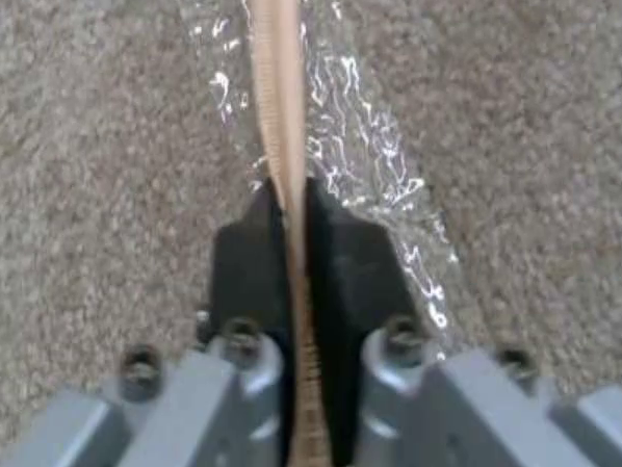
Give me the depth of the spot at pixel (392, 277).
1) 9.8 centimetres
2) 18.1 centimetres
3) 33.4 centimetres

1)

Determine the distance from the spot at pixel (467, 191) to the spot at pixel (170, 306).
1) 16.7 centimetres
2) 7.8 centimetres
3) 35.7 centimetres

2)

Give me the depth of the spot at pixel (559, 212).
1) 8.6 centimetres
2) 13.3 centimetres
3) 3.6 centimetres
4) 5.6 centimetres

2)

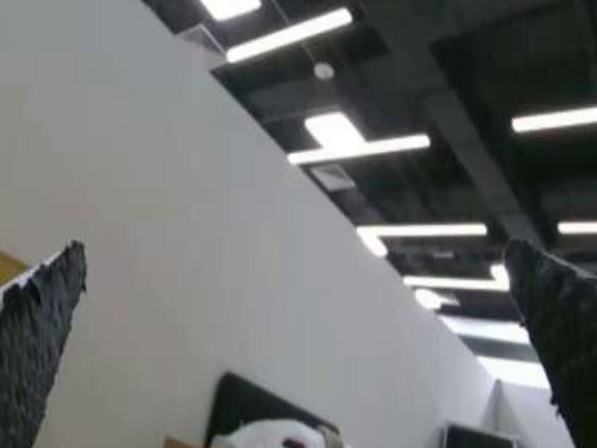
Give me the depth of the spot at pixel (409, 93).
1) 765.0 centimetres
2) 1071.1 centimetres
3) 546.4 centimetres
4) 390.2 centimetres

3)

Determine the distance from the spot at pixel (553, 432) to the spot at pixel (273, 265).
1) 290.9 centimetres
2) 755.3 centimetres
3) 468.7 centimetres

3)

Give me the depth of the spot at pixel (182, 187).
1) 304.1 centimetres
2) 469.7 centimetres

1)

